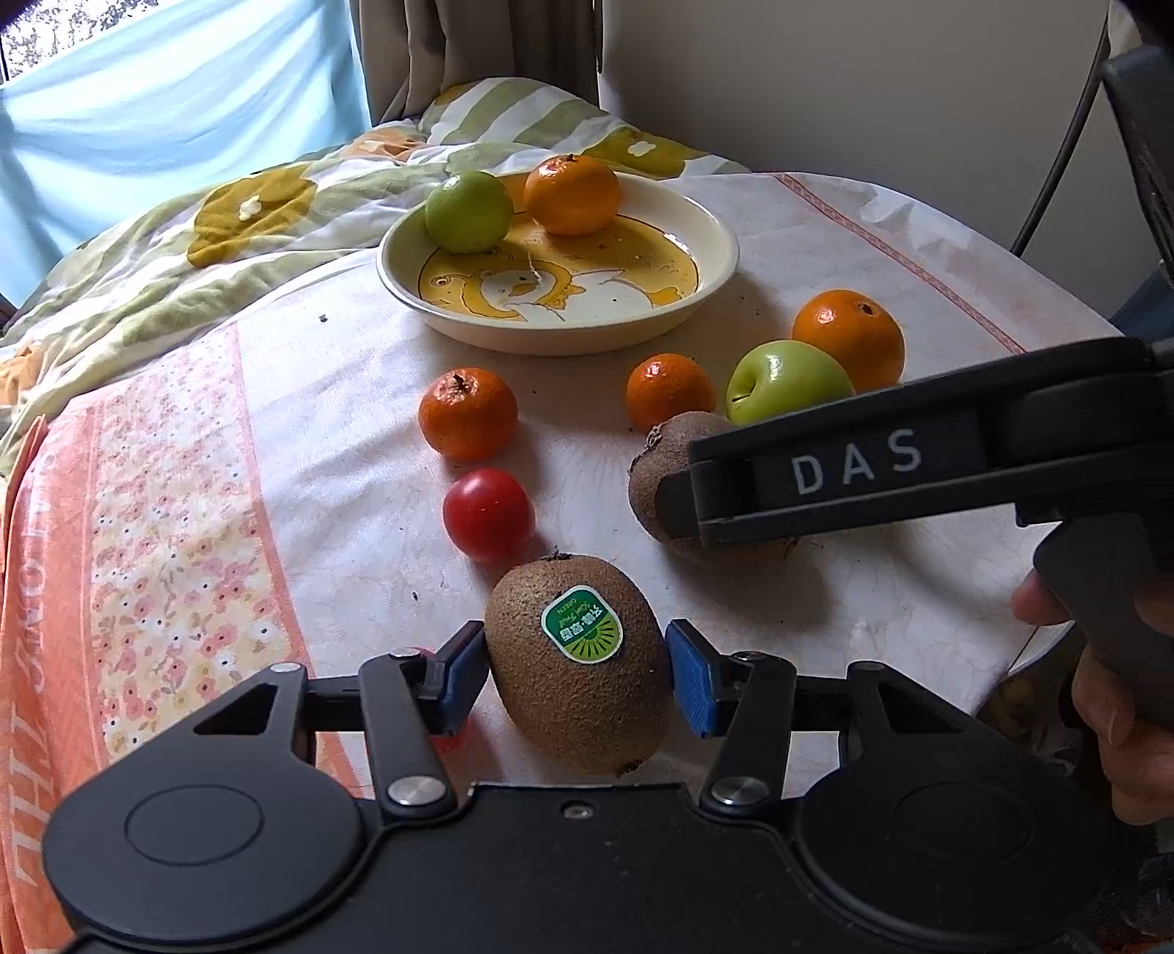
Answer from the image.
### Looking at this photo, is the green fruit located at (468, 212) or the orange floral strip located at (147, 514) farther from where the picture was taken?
green fruit

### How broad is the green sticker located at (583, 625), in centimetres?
2.0

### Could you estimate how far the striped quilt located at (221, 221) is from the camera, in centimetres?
71.0

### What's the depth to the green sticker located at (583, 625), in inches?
5.2

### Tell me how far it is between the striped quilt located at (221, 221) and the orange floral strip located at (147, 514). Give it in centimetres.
82.6

